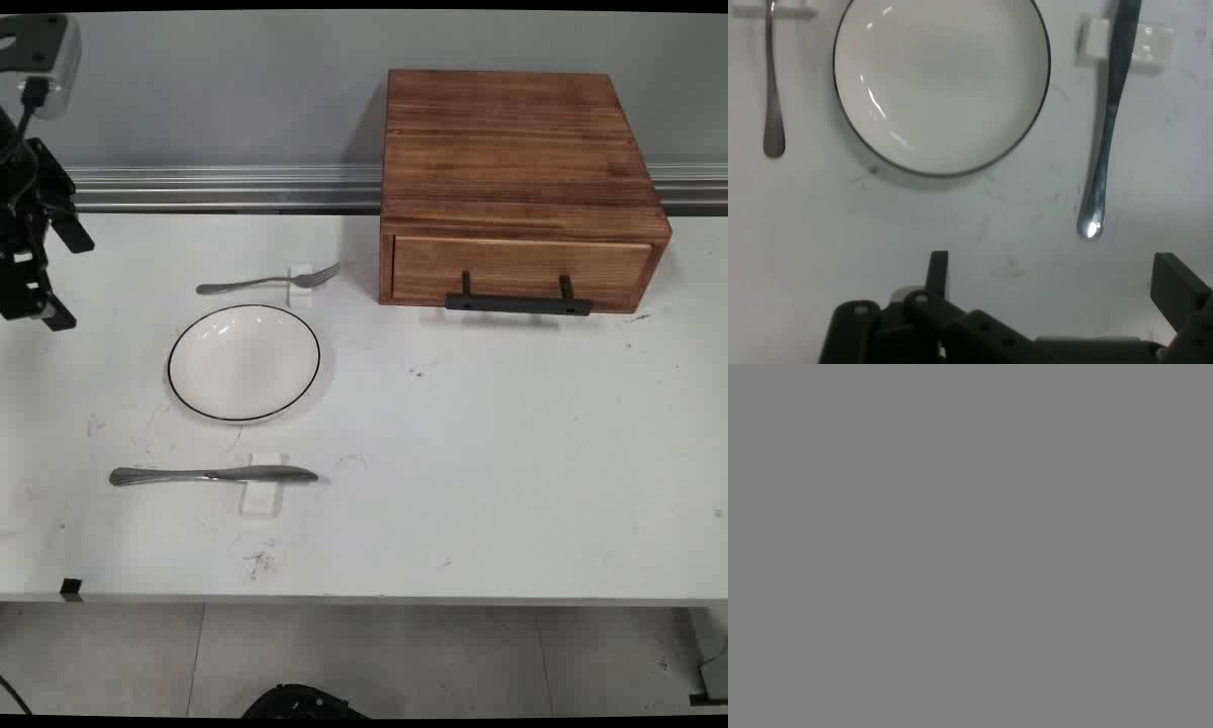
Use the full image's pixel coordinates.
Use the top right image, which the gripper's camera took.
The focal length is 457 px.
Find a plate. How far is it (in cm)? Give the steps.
Position in the image: (941, 84)
Edge pixels: (835, 88), (1047, 88)
Size in pixels = 1047 - 835 = 212 px
Physical size ~ 18.3 cm
Distance = focal length * physical size / size in pixels = 457 * 18.3 / 212 = 39.4 cm
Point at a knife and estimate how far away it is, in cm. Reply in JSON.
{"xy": [1111, 114], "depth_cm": 41.3}
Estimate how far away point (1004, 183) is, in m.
0.429
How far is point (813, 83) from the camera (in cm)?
42.7
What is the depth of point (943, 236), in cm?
43.6
